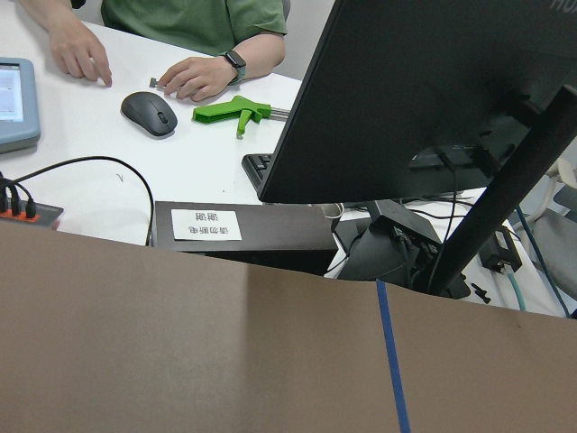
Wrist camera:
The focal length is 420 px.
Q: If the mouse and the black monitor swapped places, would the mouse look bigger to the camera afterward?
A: yes
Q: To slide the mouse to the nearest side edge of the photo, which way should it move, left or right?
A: left
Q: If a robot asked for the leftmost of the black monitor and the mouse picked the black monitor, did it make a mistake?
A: yes
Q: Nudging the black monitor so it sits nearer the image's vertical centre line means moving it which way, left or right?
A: left
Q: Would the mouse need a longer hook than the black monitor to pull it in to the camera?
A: yes
